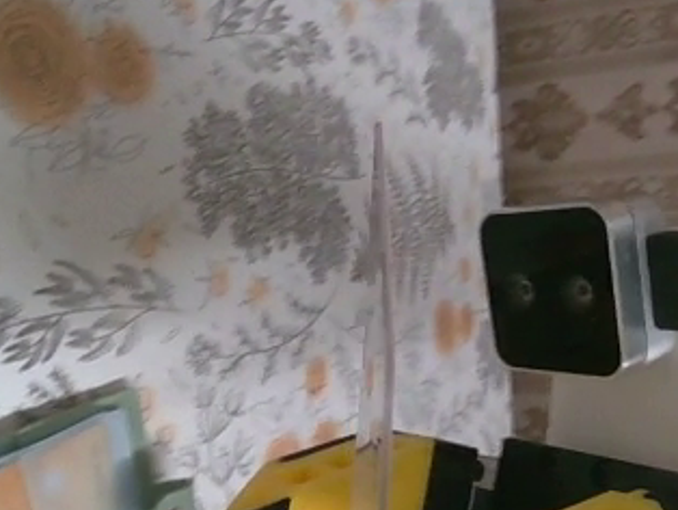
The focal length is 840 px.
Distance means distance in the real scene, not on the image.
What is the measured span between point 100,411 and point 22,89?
0.113 m

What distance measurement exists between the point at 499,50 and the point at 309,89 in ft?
1.267

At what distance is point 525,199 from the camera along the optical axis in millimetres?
768

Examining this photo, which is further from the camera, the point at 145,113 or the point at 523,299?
the point at 145,113

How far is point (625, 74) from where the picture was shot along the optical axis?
0.723 m

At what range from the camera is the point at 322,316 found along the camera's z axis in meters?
0.444

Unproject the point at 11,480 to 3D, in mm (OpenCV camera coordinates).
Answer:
(-100, 69, 255)

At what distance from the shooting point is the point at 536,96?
763mm

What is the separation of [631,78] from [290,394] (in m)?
0.465

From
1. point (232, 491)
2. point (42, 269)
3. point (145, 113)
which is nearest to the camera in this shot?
point (42, 269)

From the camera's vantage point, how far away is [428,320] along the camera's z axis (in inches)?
22.21

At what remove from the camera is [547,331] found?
204 millimetres

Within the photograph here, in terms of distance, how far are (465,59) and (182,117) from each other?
34.2 cm

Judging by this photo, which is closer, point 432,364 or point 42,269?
point 42,269

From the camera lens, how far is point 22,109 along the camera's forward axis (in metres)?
0.283

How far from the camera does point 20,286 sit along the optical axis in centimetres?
27.7

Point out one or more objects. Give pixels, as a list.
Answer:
- thin credit card (376,318)

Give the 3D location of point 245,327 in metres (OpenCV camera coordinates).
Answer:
(-0.043, 0.033, 0.384)
